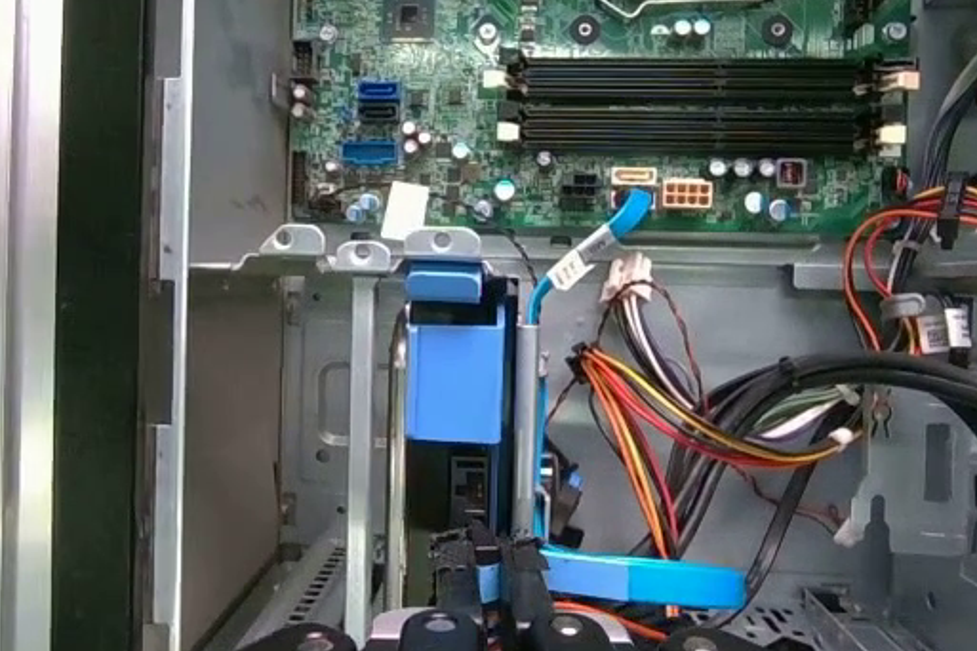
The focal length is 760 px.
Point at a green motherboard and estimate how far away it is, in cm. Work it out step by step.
Pixel: (555, 16)
Edge pixels: (296, 21), (910, 29)
Size in pixels = √((910 - 296)² + (29 - 21)²) = 614 px
Physical size ≈ 24.1 cm
Depth = focal length · physical size / size in pixels = 760 · 24.1 / 614 = 29.8 cm
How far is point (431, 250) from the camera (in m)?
0.17
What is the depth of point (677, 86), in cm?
29.3
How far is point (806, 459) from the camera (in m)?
0.24
